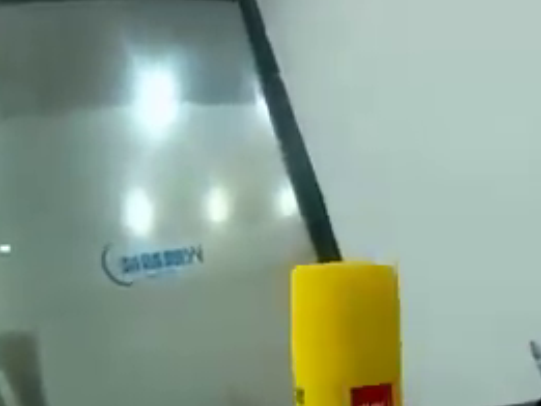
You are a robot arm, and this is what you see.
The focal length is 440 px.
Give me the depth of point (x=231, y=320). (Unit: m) Looks like 0.972 metres.
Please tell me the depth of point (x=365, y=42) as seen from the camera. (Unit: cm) Depth: 93.3 centimetres.
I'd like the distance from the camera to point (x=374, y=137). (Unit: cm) It's 93.3 centimetres away.
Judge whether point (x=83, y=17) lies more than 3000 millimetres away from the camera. No
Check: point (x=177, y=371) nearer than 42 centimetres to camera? No
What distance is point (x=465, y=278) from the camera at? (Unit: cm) Estimated at 72.2 centimetres.
